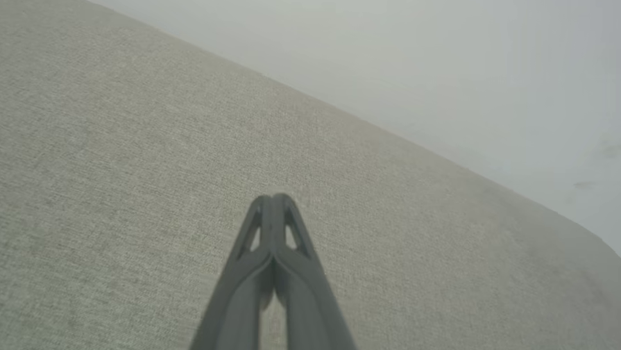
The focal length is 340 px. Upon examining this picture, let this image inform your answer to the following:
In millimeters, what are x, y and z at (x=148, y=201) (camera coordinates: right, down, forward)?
(-105, 17, 214)

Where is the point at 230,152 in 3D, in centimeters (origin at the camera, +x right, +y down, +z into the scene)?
(-6.8, -1.9, 28.6)

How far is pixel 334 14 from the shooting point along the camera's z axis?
593 millimetres

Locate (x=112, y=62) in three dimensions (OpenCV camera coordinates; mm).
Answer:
(-188, -107, 311)

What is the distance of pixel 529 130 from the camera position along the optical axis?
0.719 meters

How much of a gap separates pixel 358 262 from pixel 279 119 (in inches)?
7.18

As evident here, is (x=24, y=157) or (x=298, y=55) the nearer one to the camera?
(x=24, y=157)

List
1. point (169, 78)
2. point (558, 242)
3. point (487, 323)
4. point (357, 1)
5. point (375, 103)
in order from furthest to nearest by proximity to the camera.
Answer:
point (375, 103)
point (357, 1)
point (558, 242)
point (169, 78)
point (487, 323)

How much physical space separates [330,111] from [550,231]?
14.43 inches

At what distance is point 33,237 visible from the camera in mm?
168

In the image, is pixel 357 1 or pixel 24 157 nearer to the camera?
pixel 24 157

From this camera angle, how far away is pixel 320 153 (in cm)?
35.4

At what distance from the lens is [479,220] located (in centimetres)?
40.5

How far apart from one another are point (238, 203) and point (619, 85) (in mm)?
790

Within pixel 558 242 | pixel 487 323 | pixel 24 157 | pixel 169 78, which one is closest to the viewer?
pixel 24 157

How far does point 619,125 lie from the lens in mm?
706

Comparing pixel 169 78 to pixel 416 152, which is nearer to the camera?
pixel 169 78

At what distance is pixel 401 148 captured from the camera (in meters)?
0.468

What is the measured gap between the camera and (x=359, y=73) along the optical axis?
65.1cm

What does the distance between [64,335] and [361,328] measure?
169mm

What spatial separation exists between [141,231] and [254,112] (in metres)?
0.194

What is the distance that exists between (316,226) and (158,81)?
0.208 metres

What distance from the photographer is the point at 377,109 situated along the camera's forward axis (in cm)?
69.2
